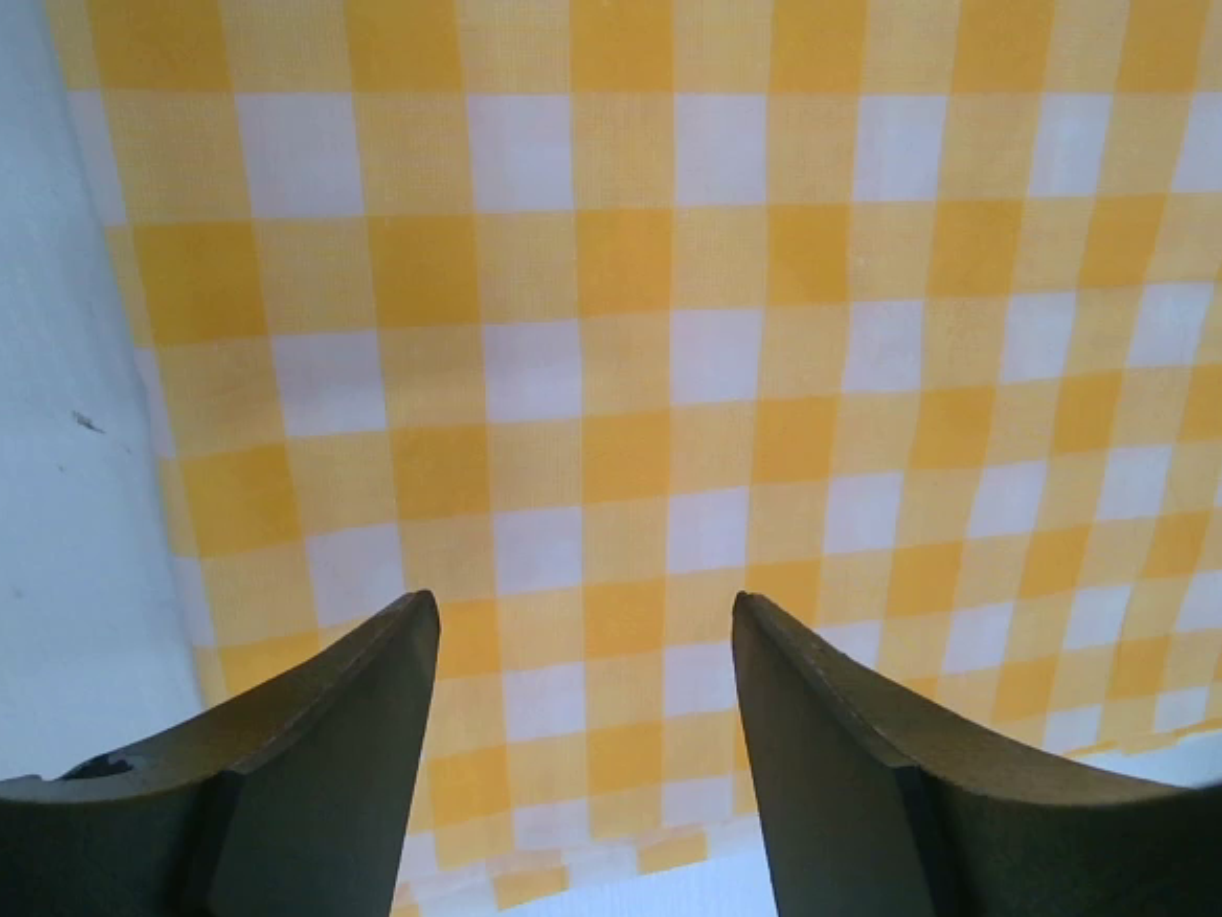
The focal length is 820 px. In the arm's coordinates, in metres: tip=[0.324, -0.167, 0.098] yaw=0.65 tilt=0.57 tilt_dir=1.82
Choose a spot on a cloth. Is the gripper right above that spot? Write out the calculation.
Cloth: at (589, 319)
Going straight down, the gripper lands at: (513, 477)
Gap right in the image ≈ 0.020 m
Gap up in the image ≈ 0.041 m
Image right, in the arm's axes = (cos(yaw), sin(yaw)) = (cos(0.65), sin(0.65)) = (0.796, 0.605)
Image up, in the arm's axes = (-sin(yaw), cos(yaw)) = (-0.605, 0.796)
Move = gap right × image right + gap up × image up = 0.020 × (0.796, 0.605) + 0.041 × (-0.605, 0.796) = (-0.009, 0.045) m
Target = tip + move = (0.324, -0.167) + (-0.009, 0.045) = (0.315, -0.122) m
Length of the move = √((-0.009)² + 0.045²) = 0.046 m
Lined up (within 0.02 m)? 0.046 ≥ 0.02, so no
